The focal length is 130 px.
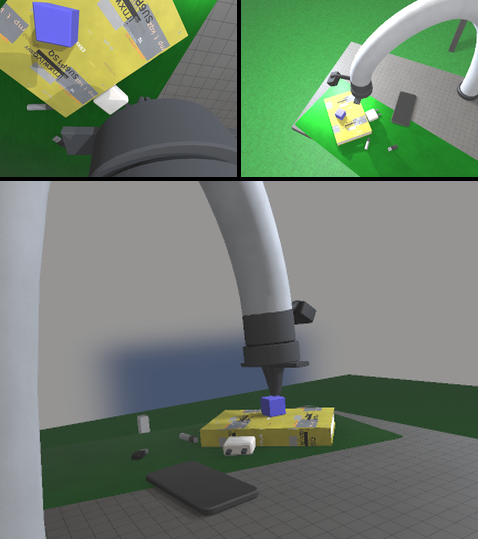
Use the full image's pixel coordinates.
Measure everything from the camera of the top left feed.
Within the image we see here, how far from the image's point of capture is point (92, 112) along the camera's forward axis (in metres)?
0.241

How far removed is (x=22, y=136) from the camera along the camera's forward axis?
0.269 m

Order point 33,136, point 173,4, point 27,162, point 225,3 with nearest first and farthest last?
point 173,4 → point 225,3 → point 33,136 → point 27,162

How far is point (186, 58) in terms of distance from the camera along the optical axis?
19.2 cm

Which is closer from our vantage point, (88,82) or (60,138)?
(88,82)

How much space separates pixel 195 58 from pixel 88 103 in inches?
7.12

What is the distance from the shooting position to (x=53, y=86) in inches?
7.07

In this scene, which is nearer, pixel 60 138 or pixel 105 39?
pixel 105 39

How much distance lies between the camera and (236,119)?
0.260 meters

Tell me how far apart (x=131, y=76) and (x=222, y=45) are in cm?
13.2

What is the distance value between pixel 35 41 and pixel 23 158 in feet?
0.968

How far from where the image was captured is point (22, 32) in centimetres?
14.4

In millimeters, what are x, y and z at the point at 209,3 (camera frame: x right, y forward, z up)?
(107, 157, 101)

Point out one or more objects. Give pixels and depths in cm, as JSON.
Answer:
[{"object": "charger", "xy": [112, 100], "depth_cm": 20.6}, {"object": "USB stick", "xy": [59, 141], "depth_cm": 27.0}, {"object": "book", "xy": [96, 51], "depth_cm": 15.7}, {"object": "block", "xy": [55, 24], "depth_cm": 11.3}, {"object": "battery", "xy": [39, 107], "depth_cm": 21.9}]

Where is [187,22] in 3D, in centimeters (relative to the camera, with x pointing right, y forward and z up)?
(8.6, 16.7, 8.2)

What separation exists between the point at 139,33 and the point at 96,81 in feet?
0.258

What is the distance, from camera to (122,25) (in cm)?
14.3

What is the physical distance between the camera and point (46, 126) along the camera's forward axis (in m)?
0.257
